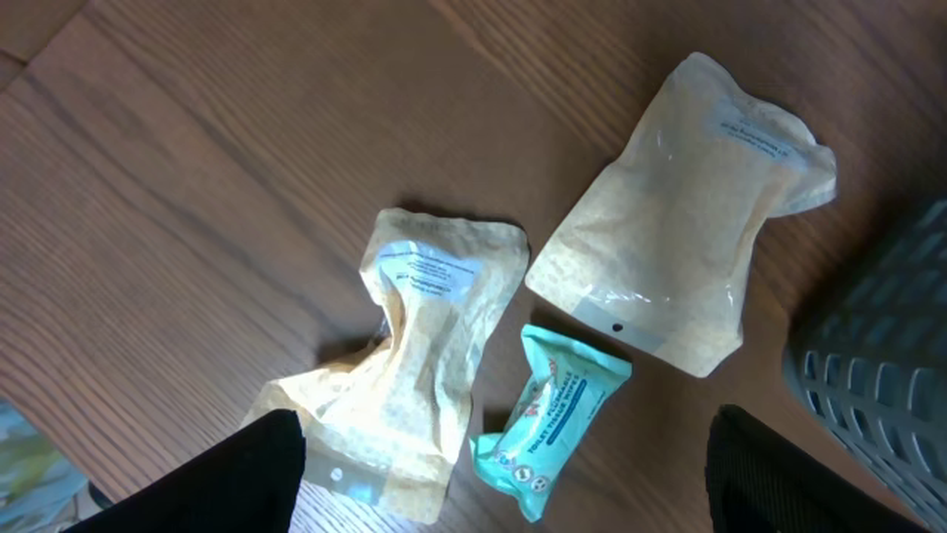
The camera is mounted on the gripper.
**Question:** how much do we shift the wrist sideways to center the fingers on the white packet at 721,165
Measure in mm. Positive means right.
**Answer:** 166

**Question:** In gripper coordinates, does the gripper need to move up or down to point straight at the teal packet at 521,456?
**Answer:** down

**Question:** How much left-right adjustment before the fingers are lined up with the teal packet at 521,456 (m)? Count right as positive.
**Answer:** 0.030

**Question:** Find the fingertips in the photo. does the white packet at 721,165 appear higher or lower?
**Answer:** higher

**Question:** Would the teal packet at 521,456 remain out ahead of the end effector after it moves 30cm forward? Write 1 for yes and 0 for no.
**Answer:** 0

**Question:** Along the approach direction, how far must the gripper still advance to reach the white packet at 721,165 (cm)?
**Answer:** 25.2

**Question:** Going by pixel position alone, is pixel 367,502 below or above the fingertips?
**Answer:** below

